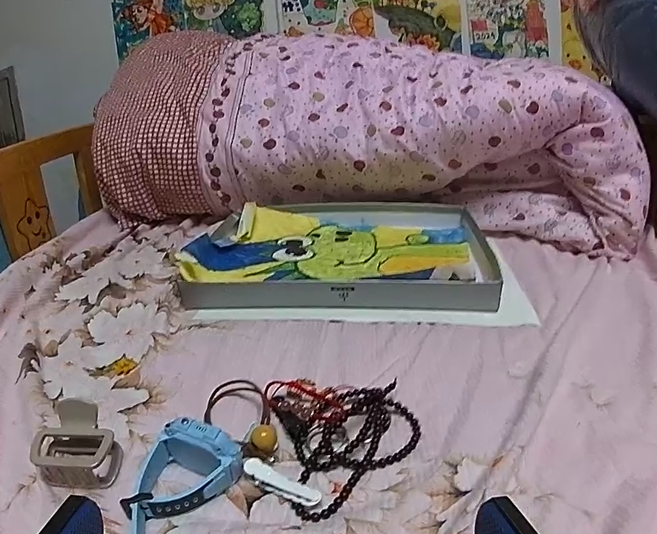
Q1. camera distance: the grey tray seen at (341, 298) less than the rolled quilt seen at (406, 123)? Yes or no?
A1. Yes.

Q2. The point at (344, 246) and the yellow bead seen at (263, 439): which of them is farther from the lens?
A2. The point at (344, 246) is deeper.

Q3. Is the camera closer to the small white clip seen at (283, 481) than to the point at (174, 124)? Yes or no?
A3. Yes.

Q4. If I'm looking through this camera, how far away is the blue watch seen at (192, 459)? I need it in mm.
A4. Roughly 257 millimeters.

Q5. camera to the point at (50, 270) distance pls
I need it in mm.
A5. About 559 millimeters from the camera.

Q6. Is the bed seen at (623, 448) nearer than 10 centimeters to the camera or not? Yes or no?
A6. No.

